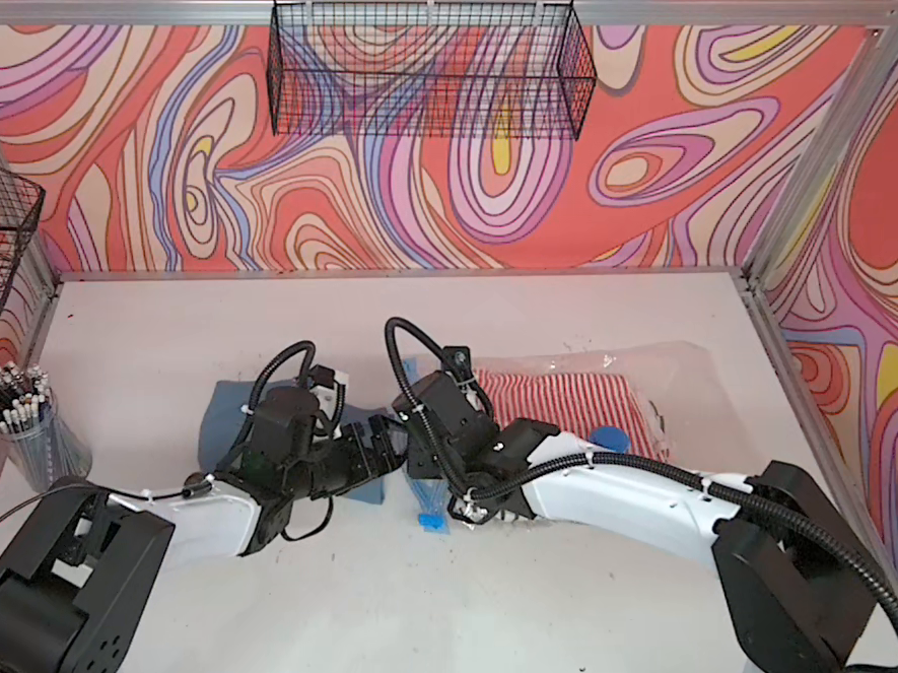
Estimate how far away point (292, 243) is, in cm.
121.9
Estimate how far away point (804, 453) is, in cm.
102.3
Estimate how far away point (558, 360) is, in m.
1.105
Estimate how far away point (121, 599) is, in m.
0.477
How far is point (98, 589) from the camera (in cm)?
48.0
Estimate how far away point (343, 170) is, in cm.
112.4
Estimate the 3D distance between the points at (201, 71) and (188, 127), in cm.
9.4
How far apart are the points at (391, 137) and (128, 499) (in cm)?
71.8
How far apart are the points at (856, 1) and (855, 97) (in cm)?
13.3
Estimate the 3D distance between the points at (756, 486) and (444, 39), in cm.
70.5
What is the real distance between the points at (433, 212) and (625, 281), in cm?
35.3
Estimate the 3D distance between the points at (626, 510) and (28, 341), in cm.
98.6
